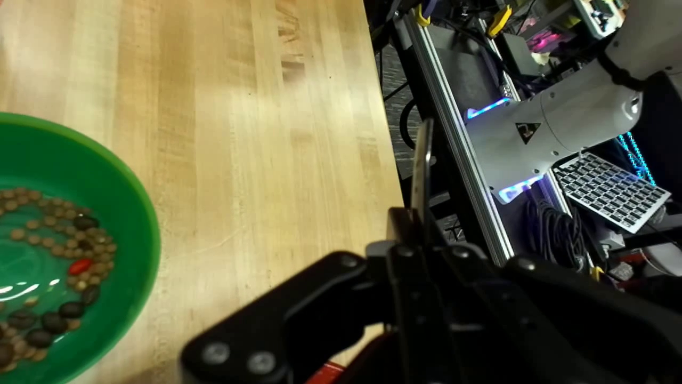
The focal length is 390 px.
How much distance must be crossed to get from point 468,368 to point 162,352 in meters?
0.20

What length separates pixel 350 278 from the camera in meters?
0.11

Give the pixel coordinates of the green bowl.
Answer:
[130, 206]

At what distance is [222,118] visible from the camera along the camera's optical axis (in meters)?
0.30

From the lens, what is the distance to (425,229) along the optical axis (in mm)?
146

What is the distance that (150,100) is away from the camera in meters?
0.28

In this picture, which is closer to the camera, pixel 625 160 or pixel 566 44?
pixel 625 160

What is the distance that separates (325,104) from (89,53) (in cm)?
19.3

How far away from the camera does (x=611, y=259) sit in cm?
91.2

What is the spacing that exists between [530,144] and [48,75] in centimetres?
60.3

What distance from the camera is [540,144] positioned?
0.60 metres

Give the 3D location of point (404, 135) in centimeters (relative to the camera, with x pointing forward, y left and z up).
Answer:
(115.9, -18.6, 16.9)

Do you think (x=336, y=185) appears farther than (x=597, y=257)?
No

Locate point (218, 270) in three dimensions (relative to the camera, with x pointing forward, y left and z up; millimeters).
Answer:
(262, 82, -52)

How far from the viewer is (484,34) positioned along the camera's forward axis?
33.49 inches

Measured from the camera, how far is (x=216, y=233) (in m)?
0.27

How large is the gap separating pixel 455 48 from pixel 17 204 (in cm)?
79.2

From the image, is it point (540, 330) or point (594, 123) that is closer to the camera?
point (540, 330)
